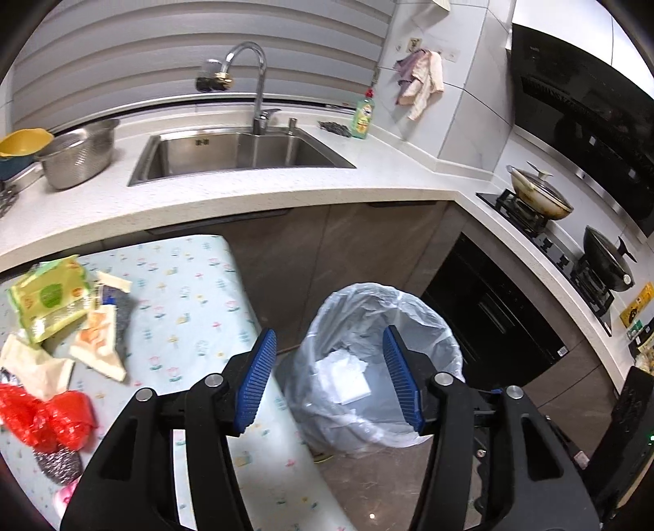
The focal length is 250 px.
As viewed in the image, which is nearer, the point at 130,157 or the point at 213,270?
the point at 213,270

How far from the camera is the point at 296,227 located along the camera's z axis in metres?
0.564

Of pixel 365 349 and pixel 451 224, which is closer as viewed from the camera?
pixel 365 349

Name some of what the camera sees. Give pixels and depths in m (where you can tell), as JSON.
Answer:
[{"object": "grey wrapper", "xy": [123, 323]}, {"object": "thin white plastic bag liner", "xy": [413, 302], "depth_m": 0.407}, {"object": "steel sink", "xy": [241, 153], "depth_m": 0.807}, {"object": "pale flowered cloth", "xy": [192, 311], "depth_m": 0.307}, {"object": "curved silver tap", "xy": [259, 95], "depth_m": 0.670}, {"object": "shiny metal scrubber ball", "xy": [57, 464]}]

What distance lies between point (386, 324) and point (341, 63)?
3.480ft

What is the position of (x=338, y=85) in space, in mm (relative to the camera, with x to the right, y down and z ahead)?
(48, -803, 916)

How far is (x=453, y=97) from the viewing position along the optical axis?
670 millimetres

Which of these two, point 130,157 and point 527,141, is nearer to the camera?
point 130,157

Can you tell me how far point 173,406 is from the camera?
0.065 meters

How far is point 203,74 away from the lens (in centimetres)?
45.2

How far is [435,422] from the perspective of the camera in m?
0.061

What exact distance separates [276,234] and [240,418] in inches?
19.90

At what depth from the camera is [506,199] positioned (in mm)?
808

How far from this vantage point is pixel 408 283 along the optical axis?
1090mm

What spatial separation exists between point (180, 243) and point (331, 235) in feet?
1.211

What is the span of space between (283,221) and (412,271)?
0.701 m

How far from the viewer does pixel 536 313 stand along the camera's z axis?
59.6 cm

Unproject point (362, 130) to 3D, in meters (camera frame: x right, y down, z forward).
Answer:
(0.141, -0.553, 0.926)
